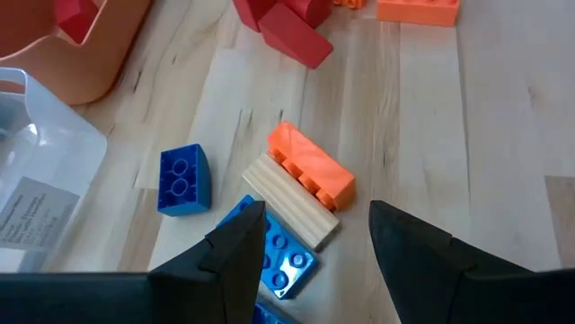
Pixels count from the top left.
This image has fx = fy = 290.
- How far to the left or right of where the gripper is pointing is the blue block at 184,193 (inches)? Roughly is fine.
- 3 inches to the left, approximately.
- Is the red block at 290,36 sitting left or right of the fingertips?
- Left.
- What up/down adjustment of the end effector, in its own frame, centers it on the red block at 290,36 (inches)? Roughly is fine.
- Move the gripper 3 inches up.
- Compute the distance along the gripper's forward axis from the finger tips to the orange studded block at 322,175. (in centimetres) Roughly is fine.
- Approx. 7 centimetres.
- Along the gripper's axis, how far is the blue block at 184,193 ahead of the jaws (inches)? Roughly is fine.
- Approx. 4 inches.
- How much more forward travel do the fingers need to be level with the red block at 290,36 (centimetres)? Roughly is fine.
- I'd say 19 centimetres.
